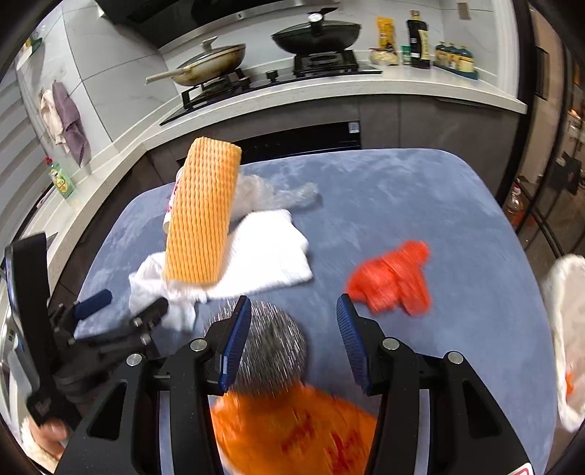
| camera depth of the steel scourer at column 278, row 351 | 14.1 cm |
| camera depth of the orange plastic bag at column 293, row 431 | 11.2 cm |
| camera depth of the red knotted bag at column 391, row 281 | 15.5 cm |
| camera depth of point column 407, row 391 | 5.1 cm |
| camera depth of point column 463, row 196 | 23.4 cm |
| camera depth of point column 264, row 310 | 16.2 cm |
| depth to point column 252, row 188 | 24.5 cm |
